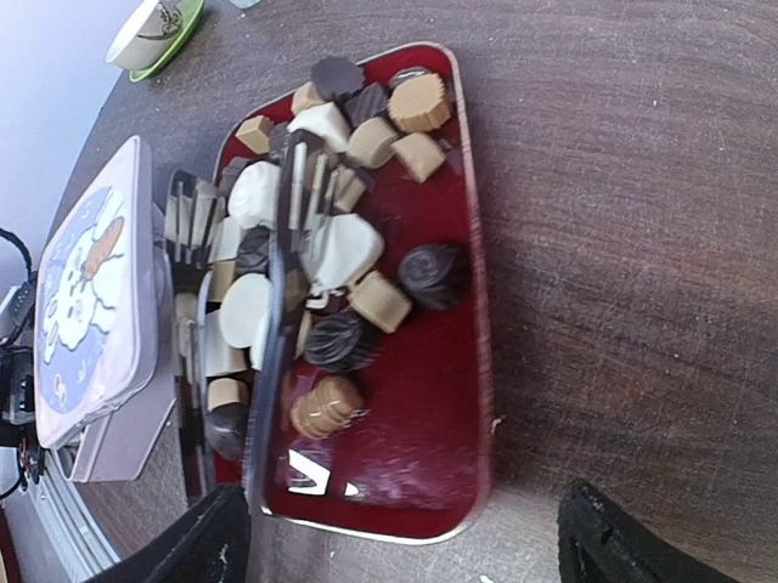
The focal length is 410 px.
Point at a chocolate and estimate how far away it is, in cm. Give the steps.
Location: (433, 272)
Edge pixels: (399, 277), (469, 277)
Size in pixels = 469 - 399 = 70 px
Physical size ≈ 2.8 cm
Depth = focal length × physical size / size in pixels = 410 × 2.8 / 70 = 16.4 cm
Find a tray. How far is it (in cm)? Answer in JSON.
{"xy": [404, 476], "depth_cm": 15.7}
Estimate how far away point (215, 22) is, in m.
0.385
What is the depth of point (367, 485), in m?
0.163
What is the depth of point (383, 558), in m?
0.159
